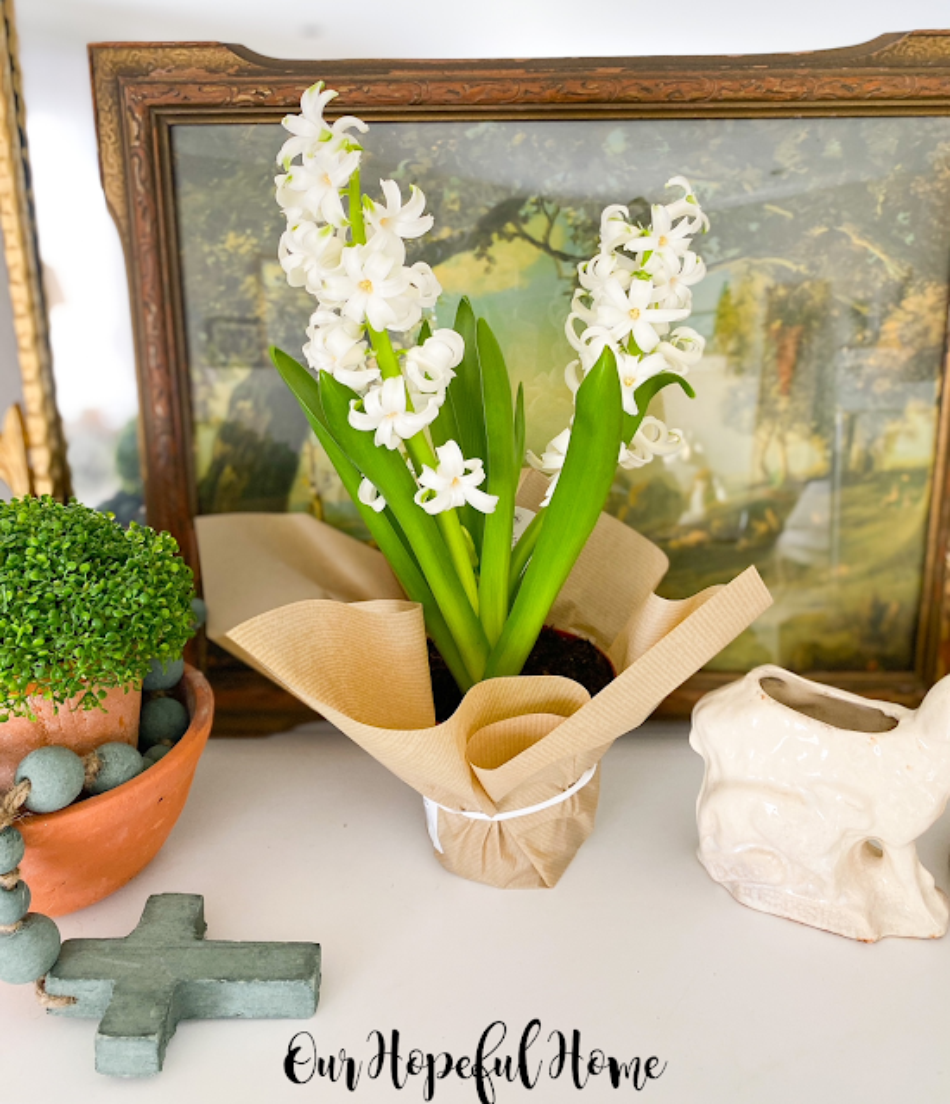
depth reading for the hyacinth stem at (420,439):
53.2 cm
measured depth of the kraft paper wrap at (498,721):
53.4 cm
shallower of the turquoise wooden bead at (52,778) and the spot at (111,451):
the turquoise wooden bead at (52,778)
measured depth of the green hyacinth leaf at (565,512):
53.7 cm
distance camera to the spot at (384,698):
54.4 cm
